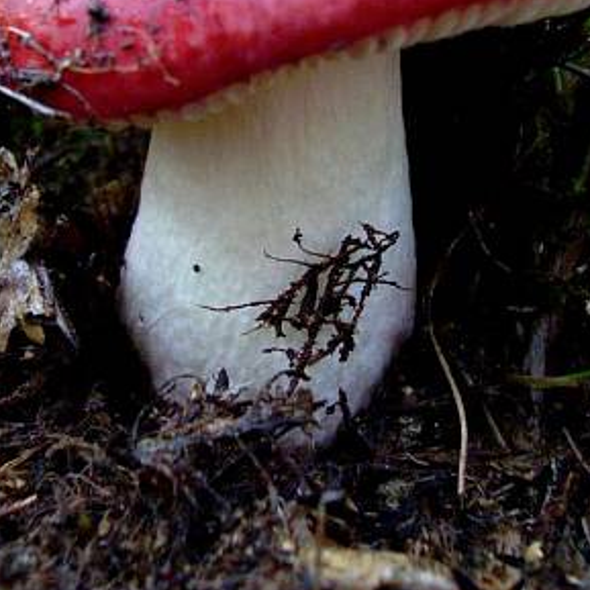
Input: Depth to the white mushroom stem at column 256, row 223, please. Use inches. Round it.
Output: The camera is 5 inches from the white mushroom stem at column 256, row 223.
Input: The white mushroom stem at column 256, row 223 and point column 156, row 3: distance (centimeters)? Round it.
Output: Approximately 4 centimeters.
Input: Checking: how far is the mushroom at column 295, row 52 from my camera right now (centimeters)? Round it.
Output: Roughly 11 centimeters from the viewpoint.
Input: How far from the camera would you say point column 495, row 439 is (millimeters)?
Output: Approximately 139 millimeters.
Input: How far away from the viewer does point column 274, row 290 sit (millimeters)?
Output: Approximately 139 millimeters.
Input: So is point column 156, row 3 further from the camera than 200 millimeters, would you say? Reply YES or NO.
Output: NO
